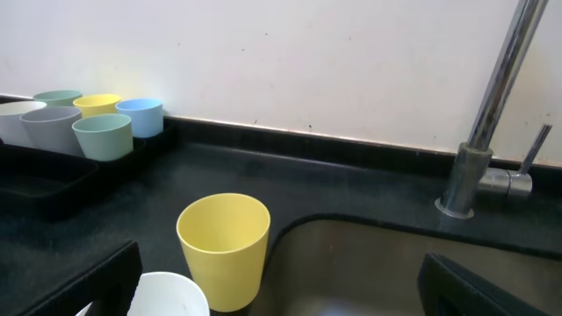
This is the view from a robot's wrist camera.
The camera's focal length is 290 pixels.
The white cup at x=169, y=294: how do the jaws need to move on all three axes to get there?
Left: 0.092 meters; down: 0.130 meters; forward: 0.082 meters.
What's the fingertip-to-target distance if the target is the faucet at x=472, y=176?
~0.346 meters.
I need to line up with the yellow cup at x=223, y=223. How far sideways?
Left: 0.056 meters.
Forward distance along the gripper's axis, fingertips to the yellow cup at x=223, y=223?
~0.140 meters.
